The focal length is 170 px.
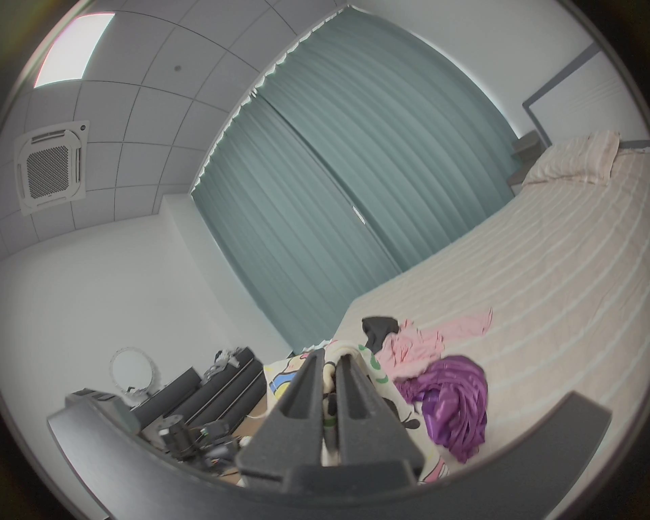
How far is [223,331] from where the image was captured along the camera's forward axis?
195.4 cm

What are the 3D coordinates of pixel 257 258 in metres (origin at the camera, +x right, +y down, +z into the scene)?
(-0.792, -0.018, 2.016)

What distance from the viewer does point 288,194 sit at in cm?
164.3

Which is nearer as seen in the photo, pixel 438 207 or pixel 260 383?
pixel 438 207

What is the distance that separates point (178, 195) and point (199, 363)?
7.564ft

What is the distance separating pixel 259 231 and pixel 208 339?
4.823ft

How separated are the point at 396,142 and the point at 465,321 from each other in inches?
53.55

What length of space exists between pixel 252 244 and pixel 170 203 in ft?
4.655

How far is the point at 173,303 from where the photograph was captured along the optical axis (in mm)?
1689

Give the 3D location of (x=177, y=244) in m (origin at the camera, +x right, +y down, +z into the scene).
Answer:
(-1.947, -0.213, 1.901)

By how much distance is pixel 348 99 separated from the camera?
3.865 ft

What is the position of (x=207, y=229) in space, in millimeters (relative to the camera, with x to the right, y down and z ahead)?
(-1663, -437, 2202)

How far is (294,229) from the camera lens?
1.725 metres

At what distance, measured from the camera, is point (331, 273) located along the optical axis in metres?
1.698

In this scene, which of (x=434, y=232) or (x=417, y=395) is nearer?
(x=417, y=395)

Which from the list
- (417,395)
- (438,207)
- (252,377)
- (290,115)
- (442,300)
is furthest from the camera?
(252,377)

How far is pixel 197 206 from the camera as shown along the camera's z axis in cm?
222.8

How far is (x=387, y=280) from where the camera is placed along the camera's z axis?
1.501m

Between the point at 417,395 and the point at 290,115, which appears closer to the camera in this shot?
the point at 417,395

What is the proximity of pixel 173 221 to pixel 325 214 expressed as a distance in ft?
6.608

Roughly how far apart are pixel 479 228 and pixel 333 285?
1307 mm

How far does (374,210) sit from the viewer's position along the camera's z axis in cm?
139.2

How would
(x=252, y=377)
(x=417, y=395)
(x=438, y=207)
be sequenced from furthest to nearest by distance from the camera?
(x=252, y=377) → (x=438, y=207) → (x=417, y=395)
